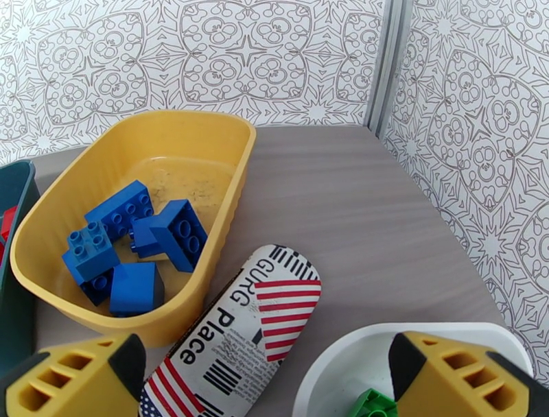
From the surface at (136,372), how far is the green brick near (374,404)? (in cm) Just about 14.1 cm.
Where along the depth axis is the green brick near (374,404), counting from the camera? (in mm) Looks like 140 mm.
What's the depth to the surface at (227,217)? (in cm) I'd estimate 19.1 cm.
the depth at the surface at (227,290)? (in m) Looks like 0.176 m.
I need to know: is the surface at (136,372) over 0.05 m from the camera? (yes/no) yes
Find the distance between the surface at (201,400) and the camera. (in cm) The depth is 12.7 cm.
